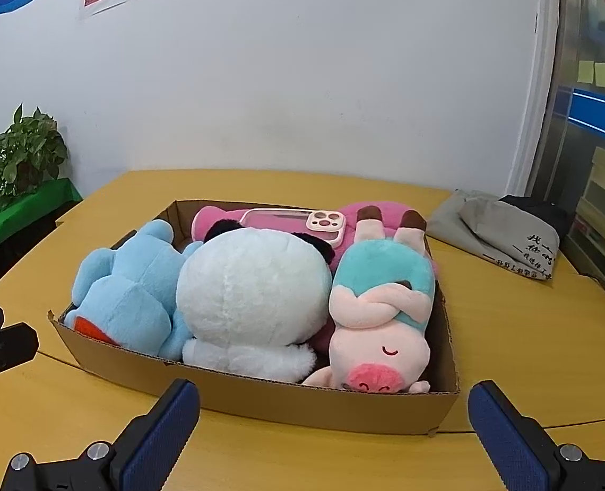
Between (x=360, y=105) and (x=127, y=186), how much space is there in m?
0.753

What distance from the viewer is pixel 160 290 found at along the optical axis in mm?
355

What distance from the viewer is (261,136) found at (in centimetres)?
96.4

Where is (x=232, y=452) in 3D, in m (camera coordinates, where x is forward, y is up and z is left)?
(0.274, -0.203, 0.075)

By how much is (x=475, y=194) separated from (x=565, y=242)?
1.026 feet

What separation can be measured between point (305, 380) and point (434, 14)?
3.109ft

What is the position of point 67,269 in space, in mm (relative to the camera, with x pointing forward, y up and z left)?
(545, -30, 486)

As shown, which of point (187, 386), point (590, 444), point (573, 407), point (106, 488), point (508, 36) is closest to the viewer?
point (106, 488)

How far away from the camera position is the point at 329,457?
0.271 meters

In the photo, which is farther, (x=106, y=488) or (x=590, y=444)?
(x=590, y=444)

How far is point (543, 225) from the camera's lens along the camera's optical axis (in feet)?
2.073

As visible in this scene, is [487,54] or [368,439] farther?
[487,54]

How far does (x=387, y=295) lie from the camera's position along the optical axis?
280 mm

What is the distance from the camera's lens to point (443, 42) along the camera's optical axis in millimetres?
727

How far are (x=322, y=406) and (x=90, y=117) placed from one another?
1285 mm

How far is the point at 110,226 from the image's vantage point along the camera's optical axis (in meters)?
0.701

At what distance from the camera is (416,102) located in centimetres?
83.4

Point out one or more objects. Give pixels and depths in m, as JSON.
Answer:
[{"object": "pink phone case", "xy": [296, 224], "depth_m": 0.450}, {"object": "white round plush", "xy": [249, 292], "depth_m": 0.285}, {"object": "shallow cardboard box", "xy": [286, 404], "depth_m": 0.279}, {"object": "folded grey bag", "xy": [498, 234], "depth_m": 0.614}, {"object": "pink pig plush", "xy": [381, 324], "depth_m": 0.274}, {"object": "blue plush", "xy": [127, 292], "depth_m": 0.325}]
